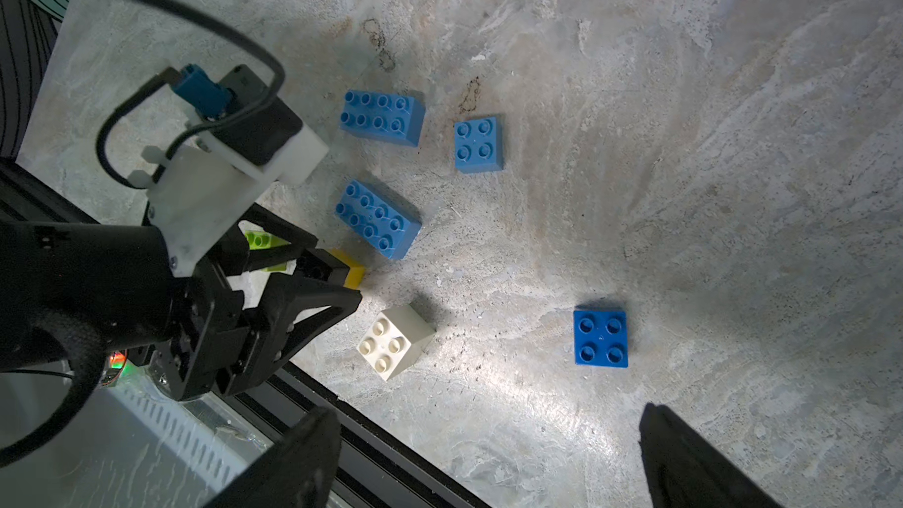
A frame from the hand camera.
- the long blue brick at 377,219 lateral position vs fingertips: 3 inches left
- sideways and up-down end effector shift to the square blue brick at 479,155: 0 inches left and 1 inch up
- the square blue brick at 479,155 distance along gripper axis: 7 inches
- camera range to the long blue brick at 377,219: 10 inches
